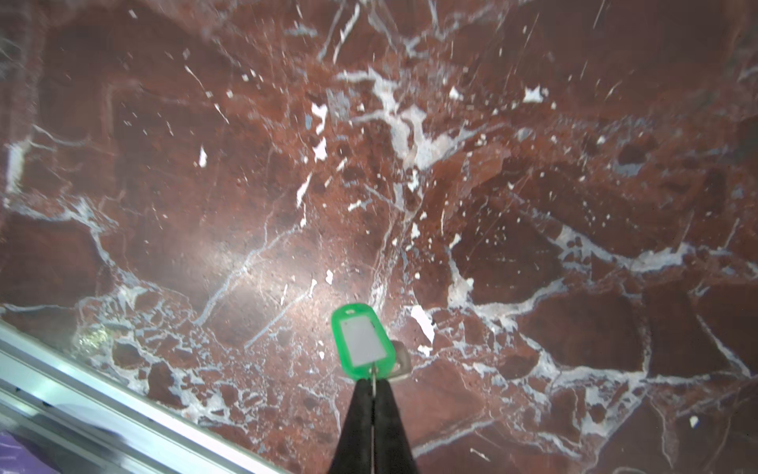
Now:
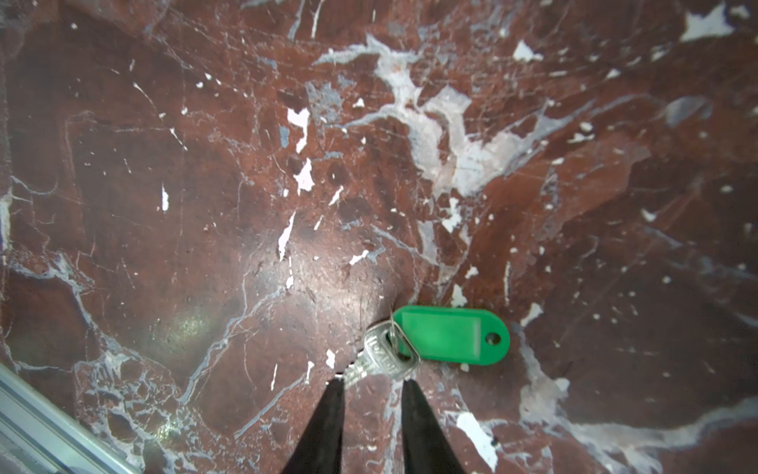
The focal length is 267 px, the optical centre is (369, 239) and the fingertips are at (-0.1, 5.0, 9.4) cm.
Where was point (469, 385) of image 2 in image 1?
[420, 287]
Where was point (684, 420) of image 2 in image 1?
[527, 296]
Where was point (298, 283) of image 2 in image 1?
[309, 223]
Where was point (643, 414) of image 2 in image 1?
[509, 295]
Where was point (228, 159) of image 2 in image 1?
[263, 132]
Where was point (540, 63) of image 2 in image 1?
[462, 100]
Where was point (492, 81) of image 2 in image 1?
[438, 106]
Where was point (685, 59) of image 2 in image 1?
[525, 110]
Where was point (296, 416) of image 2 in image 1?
[299, 322]
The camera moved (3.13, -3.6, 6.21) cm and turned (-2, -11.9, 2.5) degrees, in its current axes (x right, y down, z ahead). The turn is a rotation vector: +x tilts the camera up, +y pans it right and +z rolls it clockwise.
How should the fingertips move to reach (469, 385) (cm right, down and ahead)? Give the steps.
Match in image 1: (420, 287)
Lens distortion: small
Corrected for the turn = (420, 287) rotated by (2, 11.9, -2.5) degrees = (482, 277)
Shift in y = 277 − 385 = -108 px
Pixels from centre = 277 − 239 = 38 px
Depth = (focal length × move down − pixels from centre × move ahead) / shift = (267 × (-3.6) − 38 × 6.21) / (-108) = (-961.2 − 235.98) / (-108) = -1197.18 / (-108) = 11.1 cm
Right of the camera ≈ 4.2 cm
Down from the camera ≈ 5.7 cm
Offset = (right, down, depth) − fingertips = (4.2, 5.7, 11.1) − (-0.1, 5.0, 9.4) = (4.3, 0.7, 1.7) cm
If I closed now, would that point be between the fingertips? maybe
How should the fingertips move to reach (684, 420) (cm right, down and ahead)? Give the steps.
Match in image 1: (527, 296)
Lens distortion: small
Corrected for the turn = (527, 296) rotated by (2, 11.9, -2.5) degrees = (615, 286)
Shift in y = 286 − 420 = -134 px
Pixels from centre = 286 − 239 = 47 px
Depth = (focal length × move down − pixels from centre × move ahead) / shift = (267 × (-3.6) − 47 × 6.21) / (-134) = (-961.2 − 291.87) / (-134) = -1253.07 / (-134) = 9.4 cm
Right of the camera ≈ 11.2 cm
Down from the camera ≈ 5.9 cm
Offset = (right, down, depth) − fingertips = (11.2, 5.9, 9.4) − (-0.1, 5.0, 9.4) = (11.3, 0.9, 0.0) cm
If I closed now, would that point be between the fingertips? no
